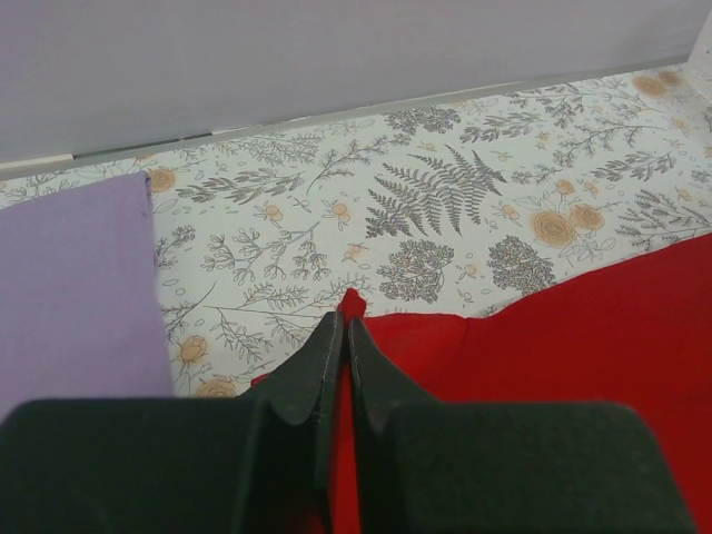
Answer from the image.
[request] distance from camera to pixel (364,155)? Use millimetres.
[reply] 418
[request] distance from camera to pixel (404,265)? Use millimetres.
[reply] 357
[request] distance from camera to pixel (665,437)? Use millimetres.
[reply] 298
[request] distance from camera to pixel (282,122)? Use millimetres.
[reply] 449
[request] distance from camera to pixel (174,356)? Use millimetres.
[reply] 300
